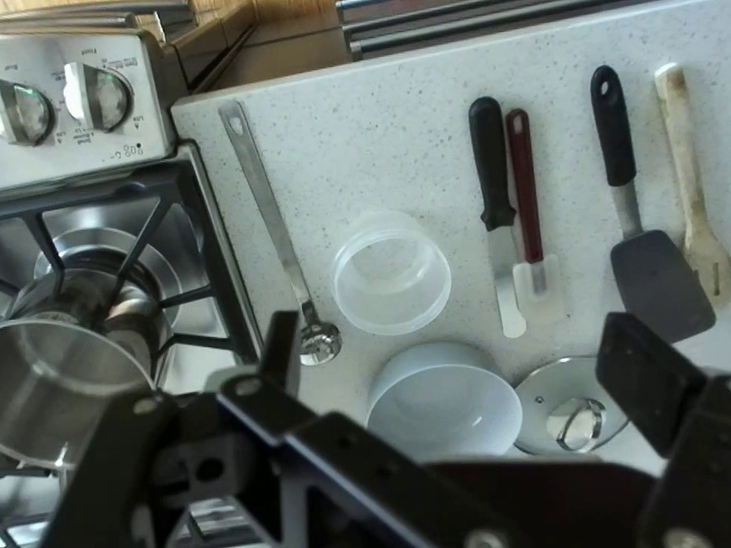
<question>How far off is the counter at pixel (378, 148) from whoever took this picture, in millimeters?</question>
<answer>~530 millimeters</answer>
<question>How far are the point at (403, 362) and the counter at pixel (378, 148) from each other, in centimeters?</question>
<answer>~23.7 centimeters</answer>
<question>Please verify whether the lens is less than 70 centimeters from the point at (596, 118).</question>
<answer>yes</answer>
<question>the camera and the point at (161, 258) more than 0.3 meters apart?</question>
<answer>yes</answer>
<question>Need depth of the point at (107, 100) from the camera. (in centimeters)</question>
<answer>~46.2 centimeters</answer>
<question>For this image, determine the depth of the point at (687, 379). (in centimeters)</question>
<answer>~12.7 centimeters</answer>
